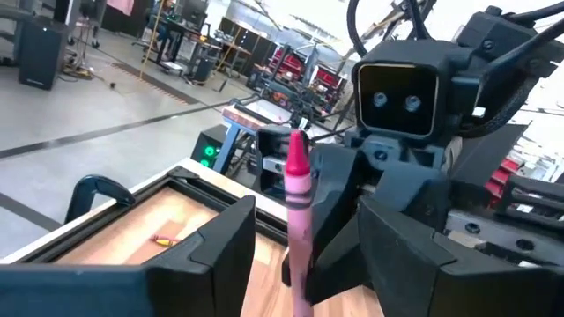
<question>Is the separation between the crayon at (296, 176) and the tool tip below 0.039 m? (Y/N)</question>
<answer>Y</answer>
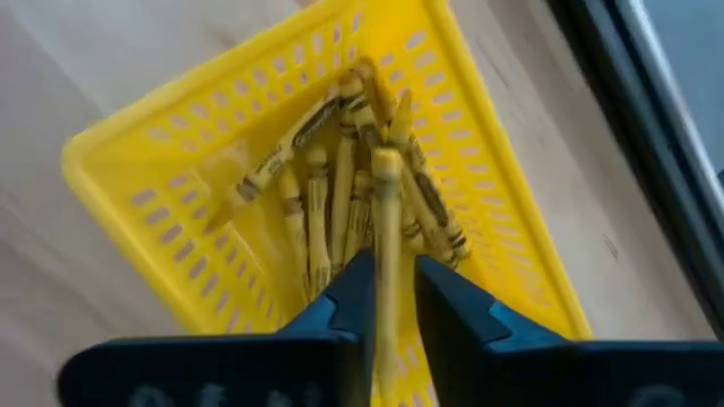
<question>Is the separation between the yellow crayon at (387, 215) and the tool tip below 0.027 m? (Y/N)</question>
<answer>N</answer>
